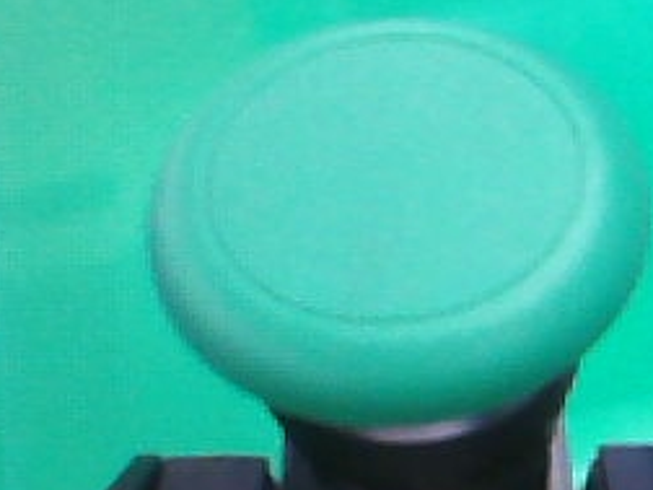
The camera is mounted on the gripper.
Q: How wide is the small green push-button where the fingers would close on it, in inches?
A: 1.4 inches
